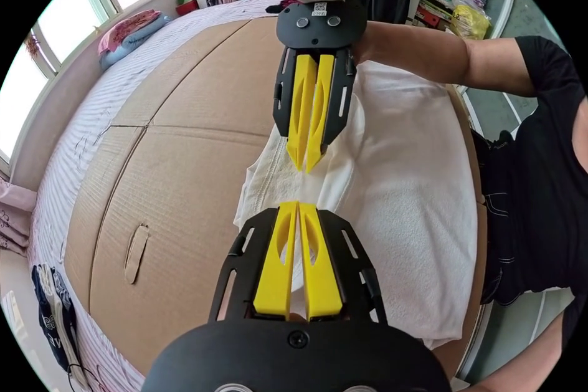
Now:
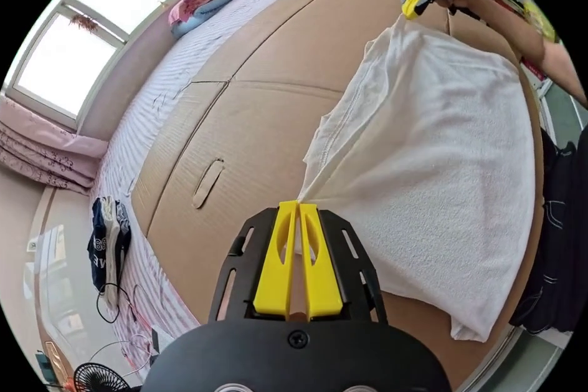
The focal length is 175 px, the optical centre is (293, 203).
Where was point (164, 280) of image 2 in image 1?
[122, 360]
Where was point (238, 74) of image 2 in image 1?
[156, 117]
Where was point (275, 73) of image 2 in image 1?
[194, 117]
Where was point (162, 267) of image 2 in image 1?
[116, 347]
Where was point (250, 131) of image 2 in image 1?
[172, 189]
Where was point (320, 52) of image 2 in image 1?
[241, 89]
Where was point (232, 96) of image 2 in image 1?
[150, 146]
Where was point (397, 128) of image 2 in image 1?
[329, 171]
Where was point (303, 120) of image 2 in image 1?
[228, 173]
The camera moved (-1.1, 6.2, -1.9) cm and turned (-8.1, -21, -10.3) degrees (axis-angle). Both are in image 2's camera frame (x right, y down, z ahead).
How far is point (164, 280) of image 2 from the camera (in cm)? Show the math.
In image 1: (122, 360)
Lens distortion: too large to triangulate
Estimated depth: about 44.1 cm
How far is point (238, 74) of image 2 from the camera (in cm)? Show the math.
In image 1: (156, 117)
Lens distortion: too large to triangulate
Estimated depth: about 50.3 cm
